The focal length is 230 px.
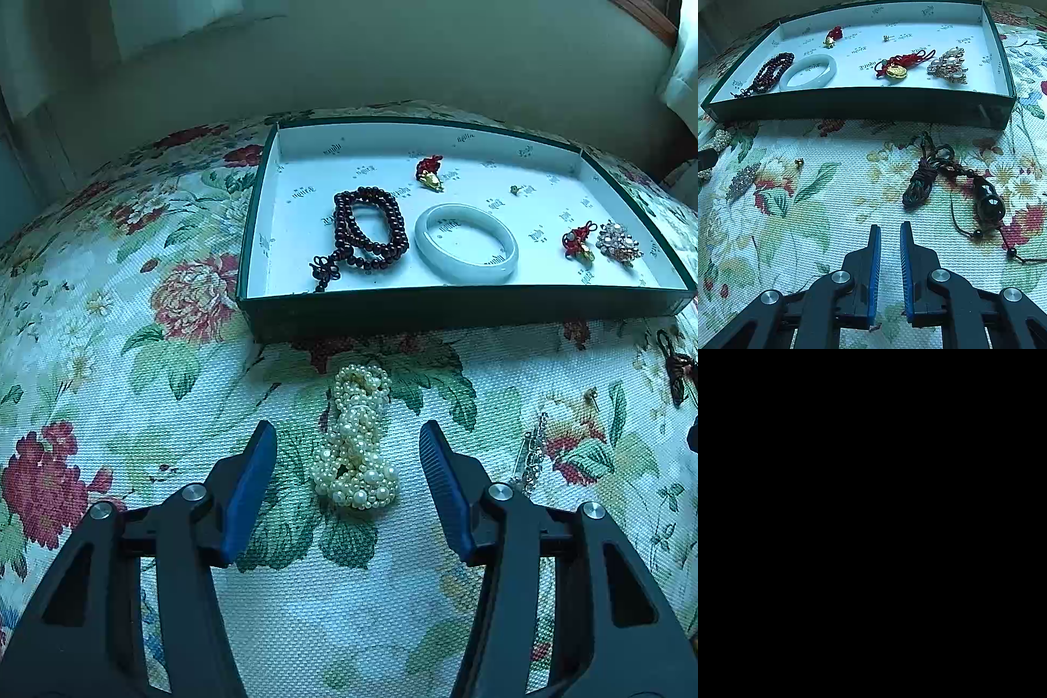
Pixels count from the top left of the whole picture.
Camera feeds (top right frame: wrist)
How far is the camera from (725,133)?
21.9 cm

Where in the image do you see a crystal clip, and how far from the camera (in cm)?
(744, 178), 18.0 cm

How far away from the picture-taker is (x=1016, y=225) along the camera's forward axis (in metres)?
0.12

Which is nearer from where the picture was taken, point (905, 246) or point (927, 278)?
point (927, 278)

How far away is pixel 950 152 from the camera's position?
0.507 feet

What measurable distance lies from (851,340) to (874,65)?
0.24m

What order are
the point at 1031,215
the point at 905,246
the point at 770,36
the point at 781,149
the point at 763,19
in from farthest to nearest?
the point at 763,19 > the point at 770,36 > the point at 781,149 > the point at 1031,215 > the point at 905,246

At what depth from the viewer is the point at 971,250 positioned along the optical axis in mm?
121

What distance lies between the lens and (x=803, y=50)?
0.29 m

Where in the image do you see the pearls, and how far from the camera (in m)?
[721, 138], 0.215 m

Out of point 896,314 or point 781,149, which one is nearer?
point 896,314

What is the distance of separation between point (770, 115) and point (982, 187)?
20.2 cm

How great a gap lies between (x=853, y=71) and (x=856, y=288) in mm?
215

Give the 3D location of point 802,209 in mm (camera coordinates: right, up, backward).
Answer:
(-50, -25, -161)

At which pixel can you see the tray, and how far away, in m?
(858, 106), 0.176 m

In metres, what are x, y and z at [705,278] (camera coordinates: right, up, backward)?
(-0.147, -0.090, -0.147)

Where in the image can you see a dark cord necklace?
(990,206)

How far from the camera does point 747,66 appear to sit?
0.933ft

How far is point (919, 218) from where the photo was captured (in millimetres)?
139

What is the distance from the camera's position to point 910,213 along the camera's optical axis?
142 mm

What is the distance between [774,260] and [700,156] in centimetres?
11.8
